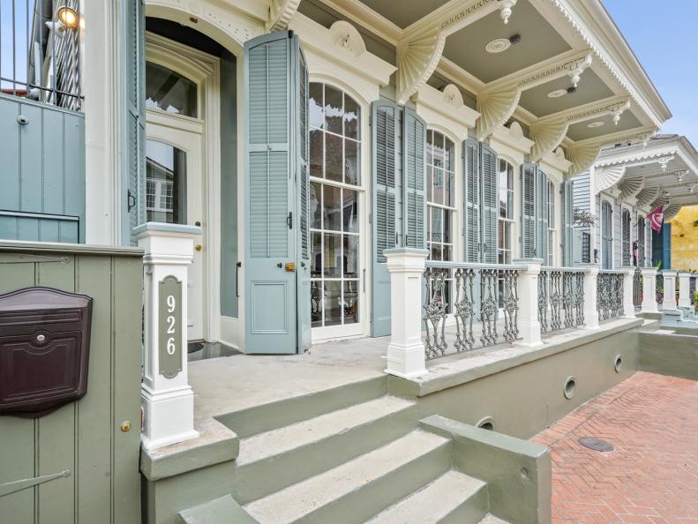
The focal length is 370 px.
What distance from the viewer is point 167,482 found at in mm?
1490

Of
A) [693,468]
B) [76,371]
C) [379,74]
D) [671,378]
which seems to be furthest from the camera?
[671,378]

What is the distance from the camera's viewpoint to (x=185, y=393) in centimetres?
165

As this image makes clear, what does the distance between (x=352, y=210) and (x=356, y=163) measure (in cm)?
55

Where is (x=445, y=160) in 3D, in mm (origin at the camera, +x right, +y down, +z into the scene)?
(1429, -1514, 5500)

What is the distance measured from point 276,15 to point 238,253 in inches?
88.0

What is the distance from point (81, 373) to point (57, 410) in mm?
151

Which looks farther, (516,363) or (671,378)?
(671,378)

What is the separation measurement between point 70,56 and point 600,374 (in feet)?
22.2

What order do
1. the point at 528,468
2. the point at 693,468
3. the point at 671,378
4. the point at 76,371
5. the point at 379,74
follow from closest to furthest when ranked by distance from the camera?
1. the point at 76,371
2. the point at 528,468
3. the point at 693,468
4. the point at 379,74
5. the point at 671,378

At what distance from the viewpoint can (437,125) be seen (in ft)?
17.2

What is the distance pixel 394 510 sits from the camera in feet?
6.46

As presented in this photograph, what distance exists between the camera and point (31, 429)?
1.33 meters

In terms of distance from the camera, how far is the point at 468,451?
2.32m

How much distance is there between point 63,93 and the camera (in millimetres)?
2480

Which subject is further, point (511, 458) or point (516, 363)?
point (516, 363)

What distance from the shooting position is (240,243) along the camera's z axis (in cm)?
362

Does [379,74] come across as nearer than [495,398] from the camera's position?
No

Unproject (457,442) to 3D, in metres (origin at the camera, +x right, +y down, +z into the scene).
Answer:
(0.70, 1.16, 2.37)

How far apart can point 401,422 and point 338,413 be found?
17.1 inches

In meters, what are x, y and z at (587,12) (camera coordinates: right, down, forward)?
(2.84, -2.97, 4.41)

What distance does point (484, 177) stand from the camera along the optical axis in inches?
233

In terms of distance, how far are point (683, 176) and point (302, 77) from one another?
12070 millimetres
